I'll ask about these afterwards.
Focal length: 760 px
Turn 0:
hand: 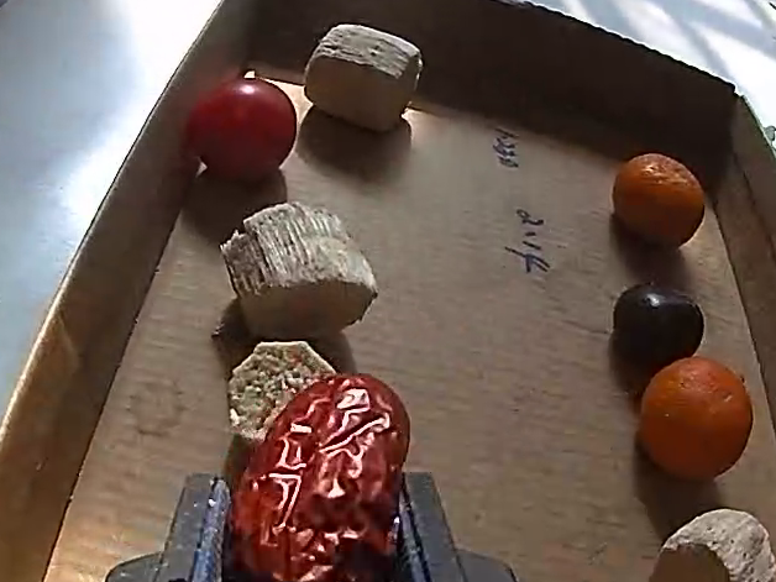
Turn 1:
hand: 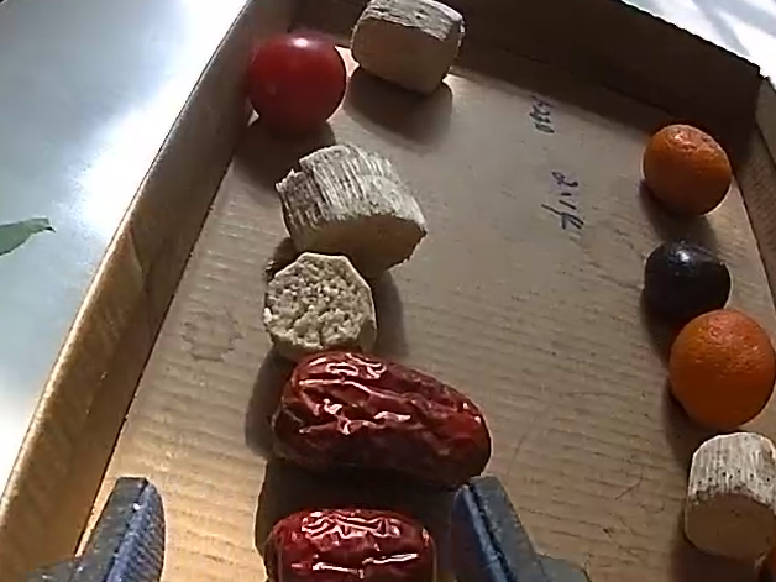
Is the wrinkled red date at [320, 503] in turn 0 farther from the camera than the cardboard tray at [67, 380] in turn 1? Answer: No.
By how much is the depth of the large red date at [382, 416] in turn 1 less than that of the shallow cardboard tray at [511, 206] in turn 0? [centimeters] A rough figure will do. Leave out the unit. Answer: 10
